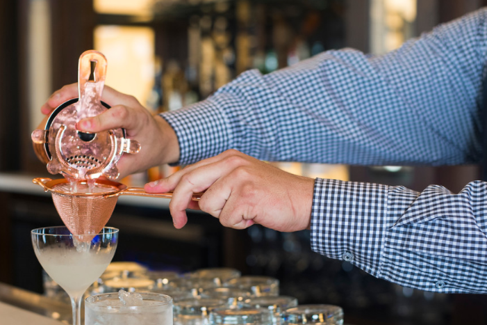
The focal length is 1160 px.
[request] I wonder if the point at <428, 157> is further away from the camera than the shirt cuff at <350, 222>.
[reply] Yes.
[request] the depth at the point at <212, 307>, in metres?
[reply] The z-distance from the camera to the point at <212, 307> is 1.250m.
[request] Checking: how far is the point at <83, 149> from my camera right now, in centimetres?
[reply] The distance from the camera to the point at <83, 149> is 117.1cm.
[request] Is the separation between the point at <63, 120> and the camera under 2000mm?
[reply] Yes.
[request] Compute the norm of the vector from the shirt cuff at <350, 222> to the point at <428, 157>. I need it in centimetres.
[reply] The shirt cuff at <350, 222> and the point at <428, 157> are 57.5cm apart.
